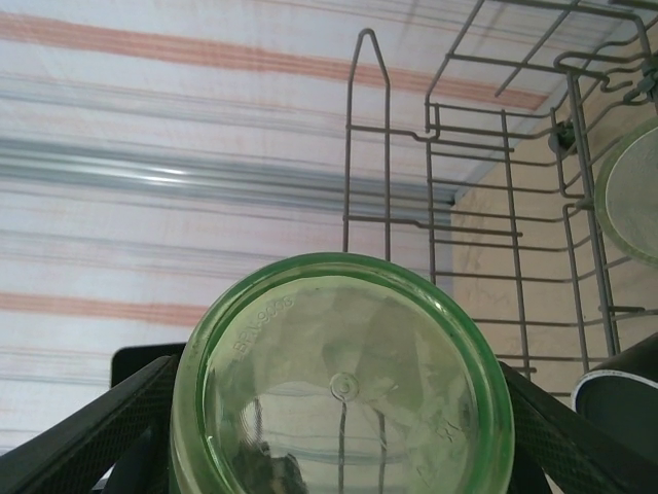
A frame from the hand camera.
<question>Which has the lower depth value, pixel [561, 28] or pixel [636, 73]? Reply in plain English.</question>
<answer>Weighing pixel [561, 28] against pixel [636, 73] for camera distance, the nearer is pixel [636, 73].</answer>
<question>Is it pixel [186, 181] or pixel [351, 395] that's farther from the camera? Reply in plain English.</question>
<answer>Comparing how far pixel [186, 181] and pixel [351, 395] are from the camera, the farther is pixel [186, 181].</answer>
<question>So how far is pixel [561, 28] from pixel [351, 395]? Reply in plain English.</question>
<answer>A string stretched from pixel [561, 28] to pixel [351, 395] would measure 47.2 centimetres.</answer>
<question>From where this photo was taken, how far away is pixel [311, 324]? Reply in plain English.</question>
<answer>The camera sees pixel [311, 324] at a depth of 9.4 centimetres.</answer>
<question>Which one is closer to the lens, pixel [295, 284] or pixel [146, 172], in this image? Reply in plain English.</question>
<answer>Of the two, pixel [295, 284] and pixel [146, 172], the one nearest the camera is pixel [295, 284].</answer>
